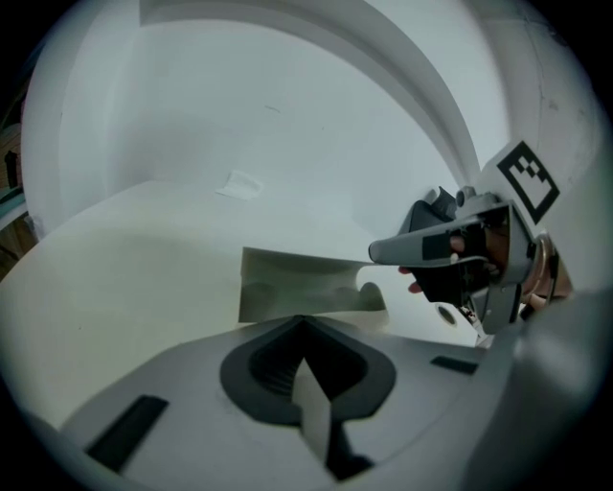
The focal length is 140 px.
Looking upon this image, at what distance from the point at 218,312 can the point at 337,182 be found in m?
0.551

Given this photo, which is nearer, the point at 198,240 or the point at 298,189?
the point at 198,240

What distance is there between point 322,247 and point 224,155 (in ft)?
1.321

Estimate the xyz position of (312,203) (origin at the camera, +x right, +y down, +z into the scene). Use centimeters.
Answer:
(2.2, -16.3, 54.6)

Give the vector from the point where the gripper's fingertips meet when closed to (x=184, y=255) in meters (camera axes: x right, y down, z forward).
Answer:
(-0.163, -0.041, 0.041)

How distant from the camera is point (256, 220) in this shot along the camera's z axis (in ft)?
0.999

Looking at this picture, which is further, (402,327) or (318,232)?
(318,232)

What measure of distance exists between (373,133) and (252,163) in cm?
46.4

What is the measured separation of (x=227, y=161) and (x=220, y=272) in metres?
0.393

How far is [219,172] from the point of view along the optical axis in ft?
1.262

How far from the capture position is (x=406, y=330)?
0.170 metres

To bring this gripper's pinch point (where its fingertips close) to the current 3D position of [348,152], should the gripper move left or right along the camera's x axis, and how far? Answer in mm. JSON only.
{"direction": "right", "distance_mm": 145}

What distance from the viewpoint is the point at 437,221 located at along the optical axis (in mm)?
743

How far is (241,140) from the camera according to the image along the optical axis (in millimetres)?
356

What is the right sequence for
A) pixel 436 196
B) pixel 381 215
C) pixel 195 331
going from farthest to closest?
1. pixel 436 196
2. pixel 381 215
3. pixel 195 331

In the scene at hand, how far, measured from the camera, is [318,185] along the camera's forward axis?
51.2 cm

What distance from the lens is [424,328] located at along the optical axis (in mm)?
182

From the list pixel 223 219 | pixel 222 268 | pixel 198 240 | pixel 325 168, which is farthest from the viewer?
pixel 325 168

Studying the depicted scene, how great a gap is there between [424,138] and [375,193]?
424 mm

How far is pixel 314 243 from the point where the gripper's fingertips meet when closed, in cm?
20.3

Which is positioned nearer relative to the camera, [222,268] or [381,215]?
[222,268]

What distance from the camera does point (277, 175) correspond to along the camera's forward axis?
17.67 inches

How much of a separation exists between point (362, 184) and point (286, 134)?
357 mm

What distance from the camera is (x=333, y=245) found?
1.068 feet

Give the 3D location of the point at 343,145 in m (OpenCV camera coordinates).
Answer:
(0.131, -0.361, 0.451)

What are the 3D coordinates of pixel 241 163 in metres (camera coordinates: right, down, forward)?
(-0.203, -0.257, 0.394)

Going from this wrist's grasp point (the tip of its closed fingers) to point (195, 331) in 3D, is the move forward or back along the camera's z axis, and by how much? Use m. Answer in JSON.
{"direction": "back", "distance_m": 0.018}
